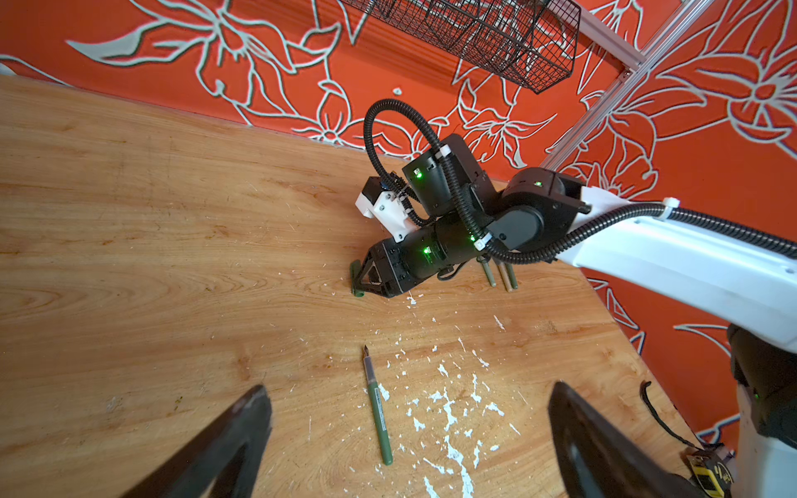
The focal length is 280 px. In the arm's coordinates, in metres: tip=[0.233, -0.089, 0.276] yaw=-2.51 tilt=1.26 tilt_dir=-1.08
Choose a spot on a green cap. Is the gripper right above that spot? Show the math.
Green cap: at (358, 292)
Where the gripper would land: (292, 480)
Error right in the picture ≈ 0.039 m
Error up in the picture ≈ 0.206 m
Picture right, in the arm's axes = (cos(yaw), sin(yaw)) = (cos(-2.51), sin(-2.51)) = (-0.807, -0.590)
Picture up, in the arm's axes = (-sin(yaw), cos(yaw)) = (0.590, -0.807)
Move = error right × picture right + error up × picture up = 0.039 × (-0.807, -0.590) + 0.206 × (0.590, -0.807) = (0.090, -0.189) m
Target = tip + move = (0.233, -0.089) + (0.090, -0.189) = (0.323, -0.278) m
Length of the move = √(0.090² + (-0.189)²) = 0.209 m
Lined up (within 0.02 m)? 0.209 ≥ 0.02, so no
